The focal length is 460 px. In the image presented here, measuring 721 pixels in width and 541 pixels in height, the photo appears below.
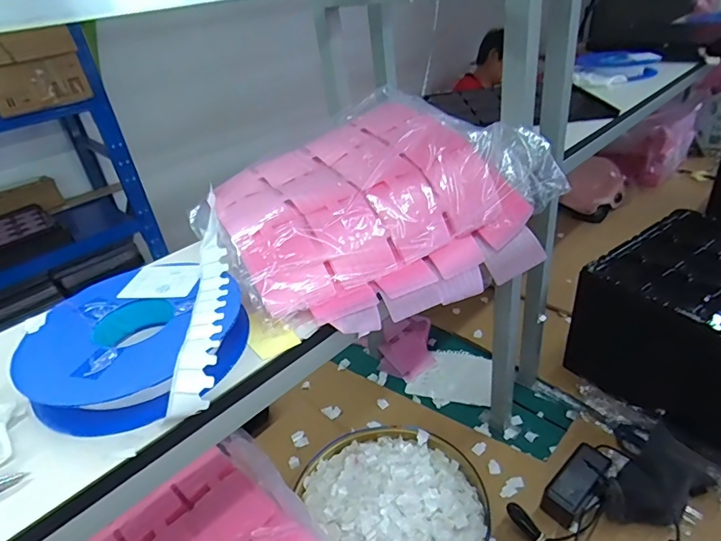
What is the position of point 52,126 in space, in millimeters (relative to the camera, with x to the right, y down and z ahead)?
(-1402, -656, 2101)

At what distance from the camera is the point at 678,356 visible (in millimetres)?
811

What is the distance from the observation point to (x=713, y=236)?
878mm

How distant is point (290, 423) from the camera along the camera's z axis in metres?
0.959

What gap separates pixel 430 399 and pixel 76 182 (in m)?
2.106

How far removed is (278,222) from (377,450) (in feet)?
1.576

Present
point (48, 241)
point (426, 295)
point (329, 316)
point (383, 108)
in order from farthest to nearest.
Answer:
point (48, 241)
point (383, 108)
point (426, 295)
point (329, 316)

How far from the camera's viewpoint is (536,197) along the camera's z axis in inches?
22.13

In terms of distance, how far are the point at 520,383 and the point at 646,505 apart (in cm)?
31.5

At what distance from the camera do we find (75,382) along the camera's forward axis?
0.385m

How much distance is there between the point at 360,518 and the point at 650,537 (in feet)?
1.439

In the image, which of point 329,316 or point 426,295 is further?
point 426,295

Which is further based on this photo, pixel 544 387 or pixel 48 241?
pixel 48 241

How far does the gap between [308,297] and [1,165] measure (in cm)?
225.7

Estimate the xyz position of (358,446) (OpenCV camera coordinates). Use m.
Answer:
(-0.004, 0.311, 0.816)

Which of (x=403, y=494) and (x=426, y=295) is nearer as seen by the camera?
(x=426, y=295)

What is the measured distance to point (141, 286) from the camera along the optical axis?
506 mm

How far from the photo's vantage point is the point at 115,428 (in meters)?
0.393

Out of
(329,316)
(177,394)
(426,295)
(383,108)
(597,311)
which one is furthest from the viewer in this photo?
(597,311)

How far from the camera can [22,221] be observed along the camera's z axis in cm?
184.4

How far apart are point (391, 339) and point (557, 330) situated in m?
0.405

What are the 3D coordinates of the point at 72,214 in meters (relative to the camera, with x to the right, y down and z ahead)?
(-1.416, -0.277, 2.265)

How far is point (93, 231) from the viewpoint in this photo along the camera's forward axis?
2.342m
